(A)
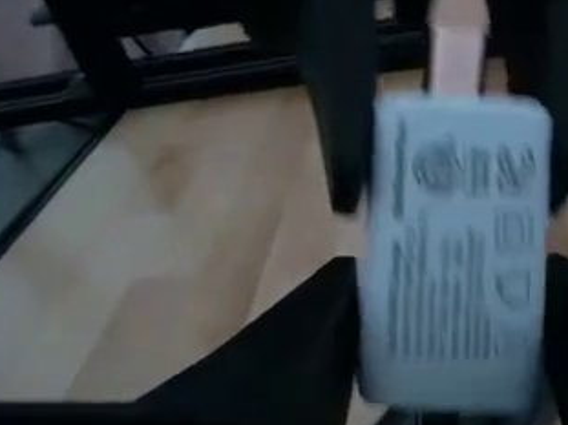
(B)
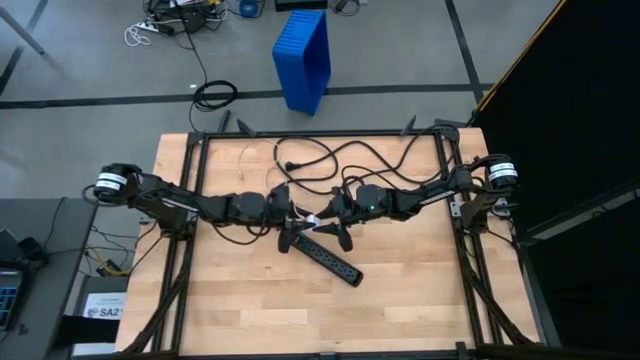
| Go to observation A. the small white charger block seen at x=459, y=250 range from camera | 8.3 centimeters |
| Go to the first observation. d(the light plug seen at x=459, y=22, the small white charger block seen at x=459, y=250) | 3.5 centimeters |
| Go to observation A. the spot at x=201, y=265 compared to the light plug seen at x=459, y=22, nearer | The light plug seen at x=459, y=22 |
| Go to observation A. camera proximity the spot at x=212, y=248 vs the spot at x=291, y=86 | The spot at x=212, y=248 |
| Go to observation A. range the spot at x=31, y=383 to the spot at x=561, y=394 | 30.2 centimeters |
